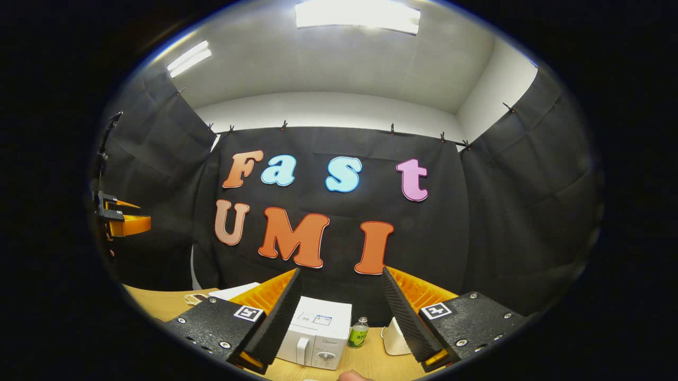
(1) What's the additional depth of the surface at (238, 199) compared with the surface at (363, 280)?
Solution: by 173 millimetres
(2) i need the depth for the surface at (201, 151)
Solution: Its depth is about 921 millimetres.
(3) Depth-wise, the surface at (313, 169) or the surface at (321, 110): which comes first?
Solution: The surface at (313, 169) sits closer.
